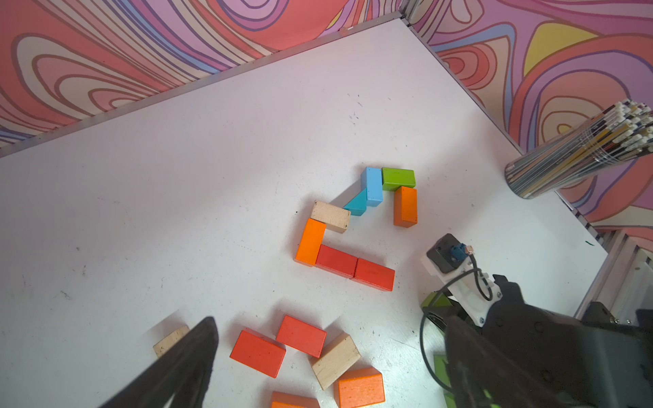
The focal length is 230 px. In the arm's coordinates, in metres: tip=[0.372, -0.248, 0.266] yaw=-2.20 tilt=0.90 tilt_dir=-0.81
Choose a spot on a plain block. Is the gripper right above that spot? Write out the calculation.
Plain block: pixel (298, 335)
Spot straight below the gripper: (288, 312)
Gap right in the image: about 0.012 m
Gap up in the image: about -0.023 m
Image right, in the arm's axes = (cos(yaw), sin(yaw)) = (cos(-2.20), sin(-2.20)) = (-0.589, -0.808)
Image up, in the arm's axes = (-sin(yaw), cos(yaw)) = (0.808, -0.589)
Move = gap right * image right + gap up * image up = 0.012 * (-0.589, -0.808) + (-0.023) * (0.808, -0.589) = (-0.026, 0.004) m
Target = tip + move = (0.372, -0.248) + (-0.026, 0.004) = (0.346, -0.244) m
Length of the move = sqrt((-0.026)^2 + 0.004^2) = 0.026 m
Lined up (within 0.02 m)? 0.026 >= 0.02, so no
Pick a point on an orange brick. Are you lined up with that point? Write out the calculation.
Orange brick: pixel (314, 230)
Spot straight below the gripper: (288, 312)
Gap right in the image: about 0.028 m
Gap up in the image: about 0.104 m
Image right, in the arm's axes = (cos(yaw), sin(yaw)) = (cos(-2.20), sin(-2.20)) = (-0.589, -0.808)
Image up, in the arm's axes = (-sin(yaw), cos(yaw)) = (0.808, -0.589)
Move = gap right * image right + gap up * image up = 0.028 * (-0.589, -0.808) + 0.104 * (0.808, -0.589) = (0.068, -0.084) m
Target = tip + move = (0.372, -0.248) + (0.068, -0.084) = (0.440, -0.332) m
Length of the move = sqrt(0.068^2 + (-0.084)^2) = 0.108 m
Lined up (within 0.02 m)? 0.108 >= 0.02, so no
